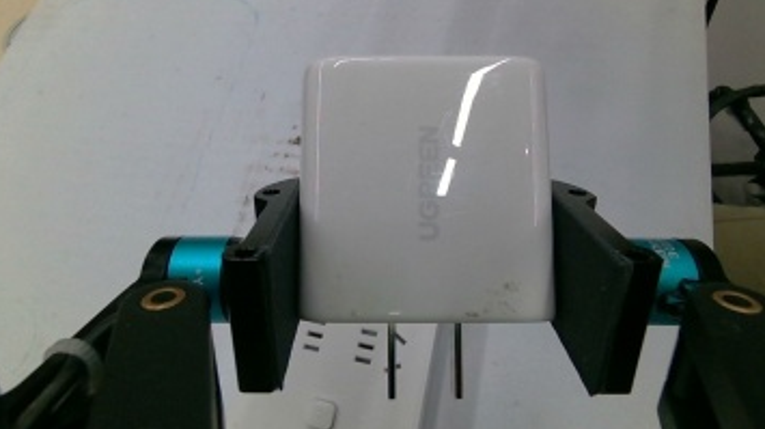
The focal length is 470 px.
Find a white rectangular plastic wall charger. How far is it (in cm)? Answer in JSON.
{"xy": [425, 188], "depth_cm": 9.1}
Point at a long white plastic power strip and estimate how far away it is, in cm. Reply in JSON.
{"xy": [328, 423], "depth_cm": 20.1}
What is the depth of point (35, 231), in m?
0.301
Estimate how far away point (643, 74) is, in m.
0.293
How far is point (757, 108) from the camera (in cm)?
90.9
